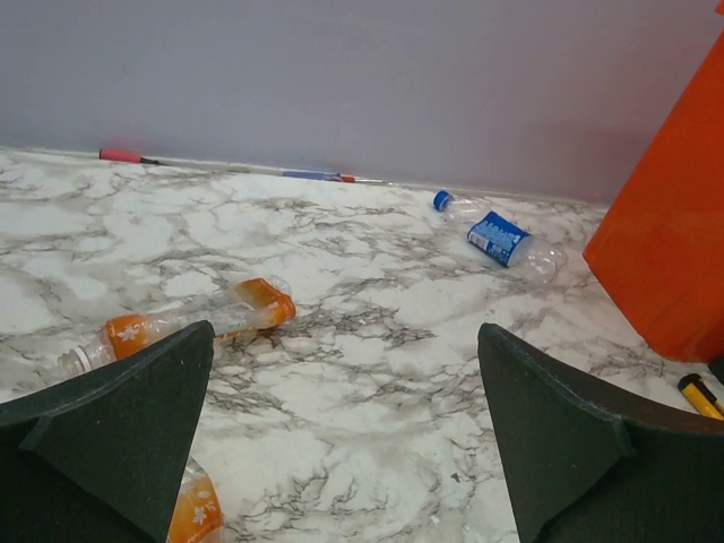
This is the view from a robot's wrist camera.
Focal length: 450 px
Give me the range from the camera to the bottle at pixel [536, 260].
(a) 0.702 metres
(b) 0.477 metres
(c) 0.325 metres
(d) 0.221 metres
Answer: (a) 0.702 metres
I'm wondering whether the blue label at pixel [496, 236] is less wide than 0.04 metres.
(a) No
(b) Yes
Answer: (a) No
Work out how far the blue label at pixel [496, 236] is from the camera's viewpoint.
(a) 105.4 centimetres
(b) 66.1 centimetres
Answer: (b) 66.1 centimetres
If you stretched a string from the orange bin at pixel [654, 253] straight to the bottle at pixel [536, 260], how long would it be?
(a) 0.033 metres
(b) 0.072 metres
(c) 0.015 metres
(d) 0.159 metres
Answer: (d) 0.159 metres
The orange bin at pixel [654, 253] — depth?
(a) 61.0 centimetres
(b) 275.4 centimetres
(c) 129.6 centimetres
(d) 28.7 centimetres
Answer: (a) 61.0 centimetres
